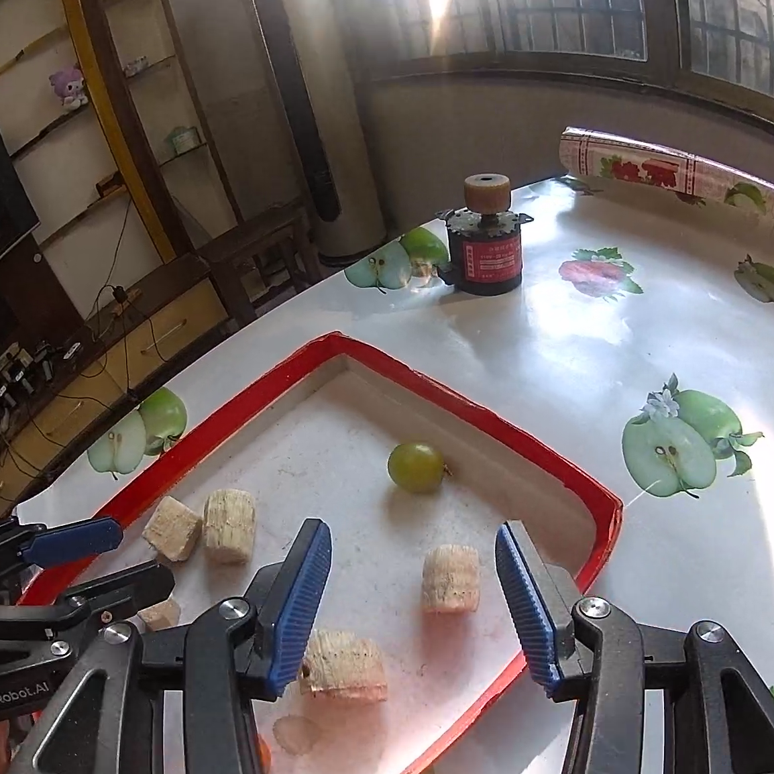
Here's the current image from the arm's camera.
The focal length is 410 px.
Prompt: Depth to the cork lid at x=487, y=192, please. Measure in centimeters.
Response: ~25.1 centimeters.

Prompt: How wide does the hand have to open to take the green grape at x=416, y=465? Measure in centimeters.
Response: ~2.8 centimeters.

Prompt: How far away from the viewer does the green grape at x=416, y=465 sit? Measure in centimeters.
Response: ~19.5 centimeters.

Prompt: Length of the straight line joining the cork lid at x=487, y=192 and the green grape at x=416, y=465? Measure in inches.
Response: ~7.6 inches.

